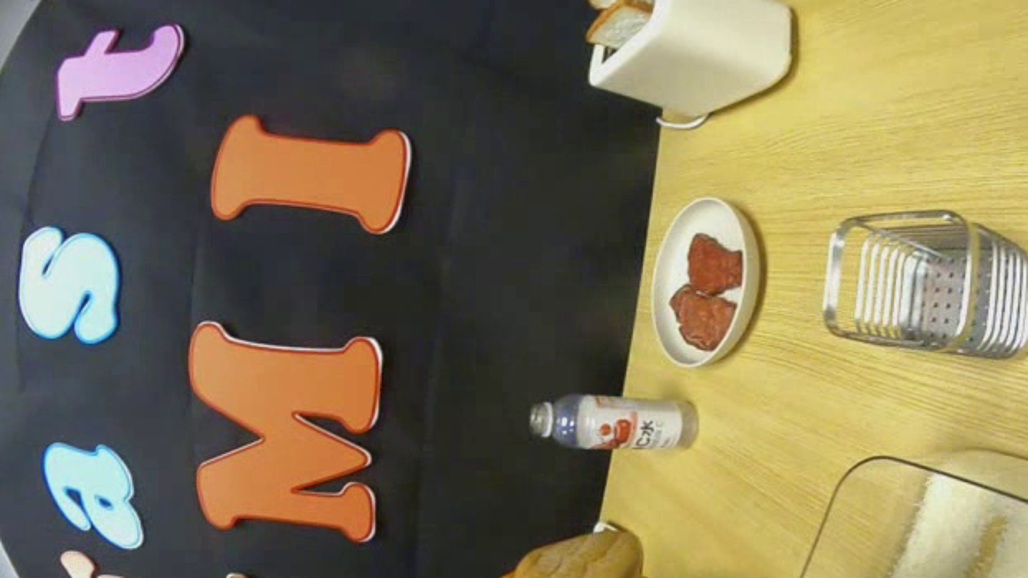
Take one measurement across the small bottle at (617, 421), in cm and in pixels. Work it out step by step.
True size: about 18.7 cm
Edge pixels: (529, 421), (694, 421)
Size in pixels = 694 - 529 = 165 px
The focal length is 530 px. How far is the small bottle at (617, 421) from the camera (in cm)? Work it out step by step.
Distance = focal length * true size / size in pixels = 530 * 18.7 / 165 = 60.1 cm
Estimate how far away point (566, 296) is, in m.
0.798
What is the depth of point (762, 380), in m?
0.496
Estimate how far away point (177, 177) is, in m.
0.589
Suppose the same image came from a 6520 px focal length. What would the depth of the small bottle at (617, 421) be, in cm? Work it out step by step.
Distance = focal length * true size / size in pixels = 6520 * 18.7 / 165 = 738.9 cm
